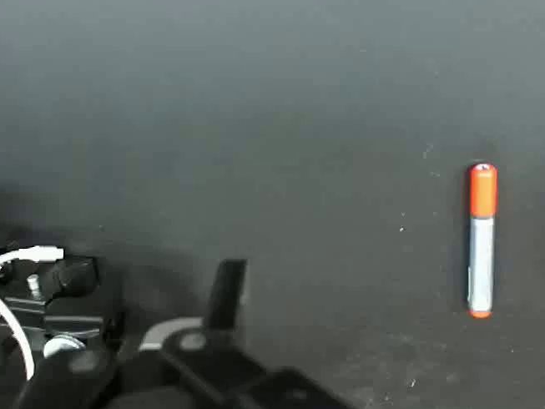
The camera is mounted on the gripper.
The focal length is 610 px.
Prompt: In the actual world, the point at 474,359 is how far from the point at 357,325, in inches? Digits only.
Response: 4.3

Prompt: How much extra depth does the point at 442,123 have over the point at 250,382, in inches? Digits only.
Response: 13.5

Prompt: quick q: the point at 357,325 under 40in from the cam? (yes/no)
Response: Yes

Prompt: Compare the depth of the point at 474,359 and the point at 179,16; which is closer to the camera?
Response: point at 179,16

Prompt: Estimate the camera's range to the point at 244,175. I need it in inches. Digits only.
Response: 18.4

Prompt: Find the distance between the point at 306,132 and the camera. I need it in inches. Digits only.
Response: 17.7

